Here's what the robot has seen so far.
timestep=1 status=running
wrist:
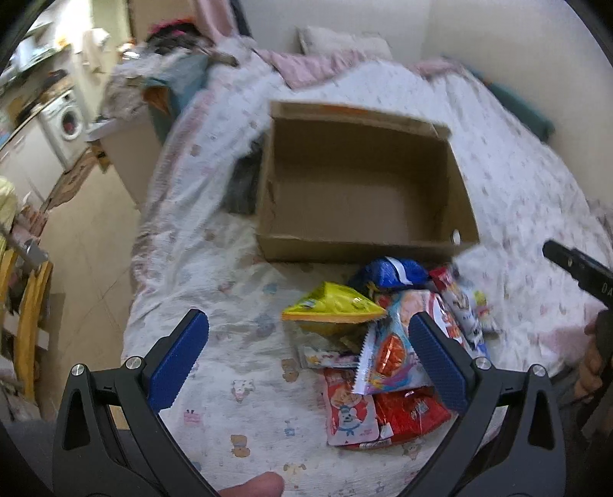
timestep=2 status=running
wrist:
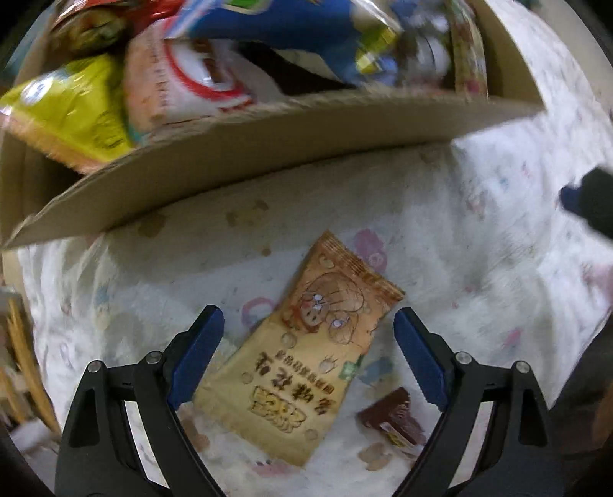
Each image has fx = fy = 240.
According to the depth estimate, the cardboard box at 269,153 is 9 cm from the camera.
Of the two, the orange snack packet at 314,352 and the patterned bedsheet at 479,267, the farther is the patterned bedsheet.
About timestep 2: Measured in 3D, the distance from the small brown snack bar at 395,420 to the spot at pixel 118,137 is 21 cm.
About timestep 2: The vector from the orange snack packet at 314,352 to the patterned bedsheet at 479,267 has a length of 12 cm.
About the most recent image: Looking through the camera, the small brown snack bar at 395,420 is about 11 cm away.
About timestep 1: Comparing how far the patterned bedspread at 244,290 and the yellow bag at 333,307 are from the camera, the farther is the patterned bedspread.
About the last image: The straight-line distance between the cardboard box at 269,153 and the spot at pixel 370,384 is 13 cm.
